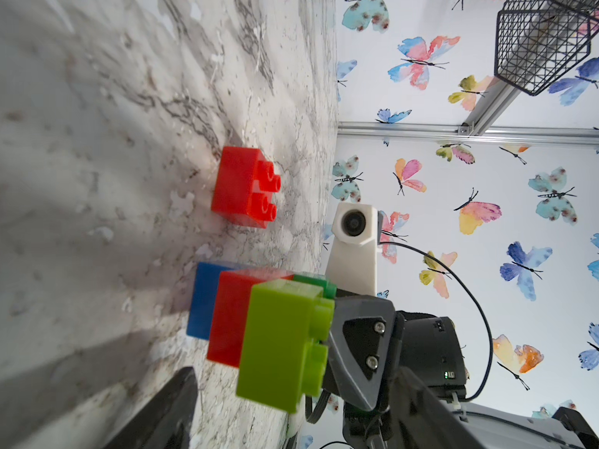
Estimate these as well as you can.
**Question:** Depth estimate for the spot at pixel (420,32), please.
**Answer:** 53.1 centimetres

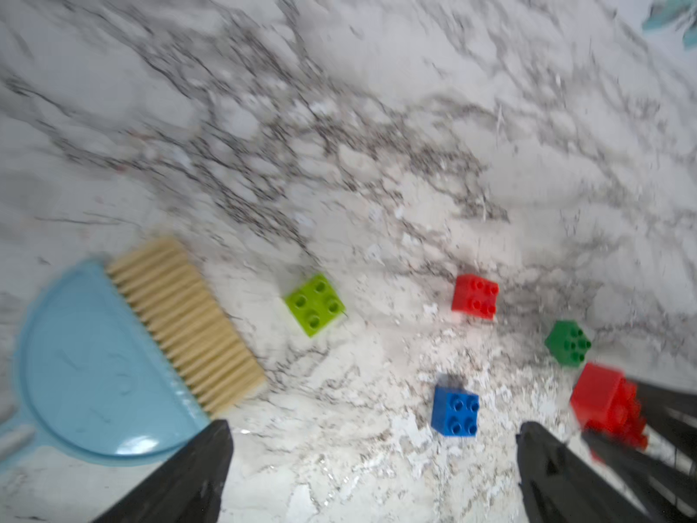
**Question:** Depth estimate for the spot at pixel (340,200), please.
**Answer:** 23.6 centimetres

